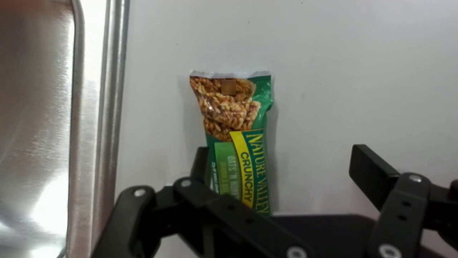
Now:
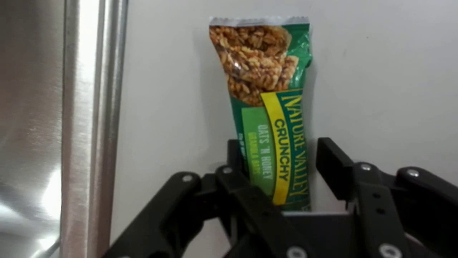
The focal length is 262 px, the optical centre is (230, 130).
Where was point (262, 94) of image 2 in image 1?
[230, 132]
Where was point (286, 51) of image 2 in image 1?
[251, 97]
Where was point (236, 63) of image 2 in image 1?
[210, 107]
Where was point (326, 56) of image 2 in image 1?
[288, 98]
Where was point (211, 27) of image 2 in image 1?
[191, 77]
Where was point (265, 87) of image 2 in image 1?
[233, 127]
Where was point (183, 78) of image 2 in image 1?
[171, 116]
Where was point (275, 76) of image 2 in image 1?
[241, 119]
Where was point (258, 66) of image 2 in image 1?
[228, 109]
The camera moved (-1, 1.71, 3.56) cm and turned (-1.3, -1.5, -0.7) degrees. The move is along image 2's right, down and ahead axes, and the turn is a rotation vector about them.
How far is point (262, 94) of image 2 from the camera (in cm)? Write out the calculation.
Match in image 1: (230, 132)
Lens distortion: small
Corrected for the turn = (230, 132) rotated by (1.3, 1.5, 0.7) degrees = (237, 126)
Parallax in y = 126 − 94 = 32 px
Pixels from centre = 126 − 130 = -4 px
Depth = (focal length × move down − pixels from centre × move ahead) ÷ parallax = (262 × 1.71 − (-4) × 3.56) ÷ 32 = (448.02 − (-14.24)) ÷ 32 = 462.26 ÷ 32 = 14.4 cm
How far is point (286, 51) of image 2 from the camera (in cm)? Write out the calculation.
Match in image 1: (251, 97)
Lens distortion: small
Corrected for the turn = (251, 97) rotated by (1.3, 1.5, 0.7) degrees = (258, 91)
Parallax in y = 91 − 51 = 40 px
Pixels from centre = 91 − 130 = -39 px
Depth = (focal length × move down − pixels from centre × move ahead) ÷ parallax = (262 × 1.71 − (-39) × 3.56) ÷ 40 = (448.02 − (-138.84)) ÷ 40 = 586.86 ÷ 40 = 14.7 cm
